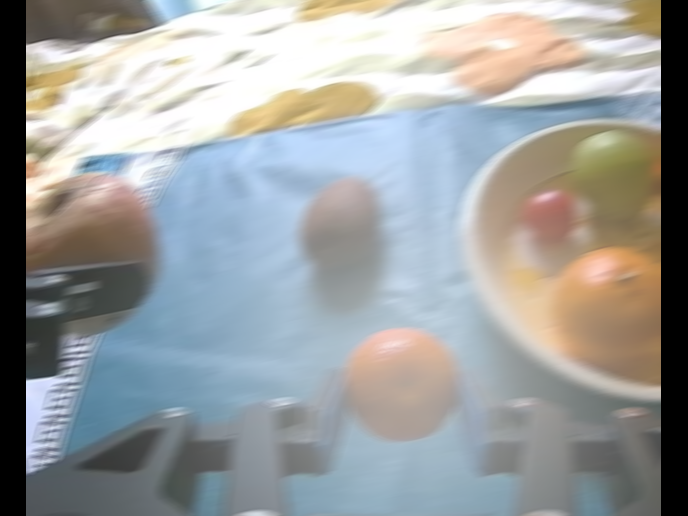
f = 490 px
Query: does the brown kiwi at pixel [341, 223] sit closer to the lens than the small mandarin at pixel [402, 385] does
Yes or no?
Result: No.
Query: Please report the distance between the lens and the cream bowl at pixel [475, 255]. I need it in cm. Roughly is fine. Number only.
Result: 24
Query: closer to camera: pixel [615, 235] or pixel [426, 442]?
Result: pixel [426, 442]
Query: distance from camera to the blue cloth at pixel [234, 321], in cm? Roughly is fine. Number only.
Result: 29
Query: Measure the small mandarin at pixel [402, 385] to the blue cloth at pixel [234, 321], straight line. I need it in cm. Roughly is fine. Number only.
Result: 19
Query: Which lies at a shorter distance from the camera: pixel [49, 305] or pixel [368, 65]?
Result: pixel [49, 305]
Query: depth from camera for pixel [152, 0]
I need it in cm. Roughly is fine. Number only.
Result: 148
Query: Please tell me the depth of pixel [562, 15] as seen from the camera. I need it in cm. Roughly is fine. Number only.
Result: 81
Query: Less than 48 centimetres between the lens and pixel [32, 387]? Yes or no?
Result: Yes.
